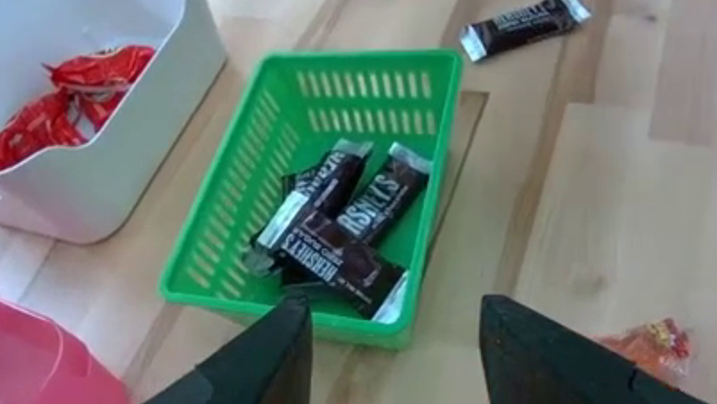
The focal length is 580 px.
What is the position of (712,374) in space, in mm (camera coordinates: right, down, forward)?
(142, 69, 232)

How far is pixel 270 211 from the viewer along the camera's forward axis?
0.320 metres

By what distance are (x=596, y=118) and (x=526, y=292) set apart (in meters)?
0.112

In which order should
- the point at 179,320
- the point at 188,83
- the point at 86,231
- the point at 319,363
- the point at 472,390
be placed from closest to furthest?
the point at 472,390 → the point at 319,363 → the point at 179,320 → the point at 86,231 → the point at 188,83

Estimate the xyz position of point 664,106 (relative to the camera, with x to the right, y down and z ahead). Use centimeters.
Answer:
(16.3, -5.1, 31.4)

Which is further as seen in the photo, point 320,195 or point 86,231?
point 86,231

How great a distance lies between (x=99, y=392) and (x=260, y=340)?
210 millimetres

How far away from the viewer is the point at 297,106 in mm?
339

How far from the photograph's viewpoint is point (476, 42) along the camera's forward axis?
0.369 meters

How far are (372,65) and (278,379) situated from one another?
25.3 cm

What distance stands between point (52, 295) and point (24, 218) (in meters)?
0.050

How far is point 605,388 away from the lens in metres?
0.069

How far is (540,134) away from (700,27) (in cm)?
11.8

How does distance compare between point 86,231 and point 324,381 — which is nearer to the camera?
point 324,381

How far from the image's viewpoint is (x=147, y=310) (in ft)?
1.023

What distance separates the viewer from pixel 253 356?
0.255 feet

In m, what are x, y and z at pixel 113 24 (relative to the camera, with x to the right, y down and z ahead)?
(-0.189, -0.137, 0.443)

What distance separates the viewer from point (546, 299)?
26.6 centimetres

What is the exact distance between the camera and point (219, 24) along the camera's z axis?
45.1 centimetres

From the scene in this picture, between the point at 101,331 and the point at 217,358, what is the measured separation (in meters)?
0.268

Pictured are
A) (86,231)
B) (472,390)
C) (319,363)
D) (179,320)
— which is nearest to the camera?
(472,390)

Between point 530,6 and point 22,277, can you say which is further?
point 530,6

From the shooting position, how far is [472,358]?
10.16 inches
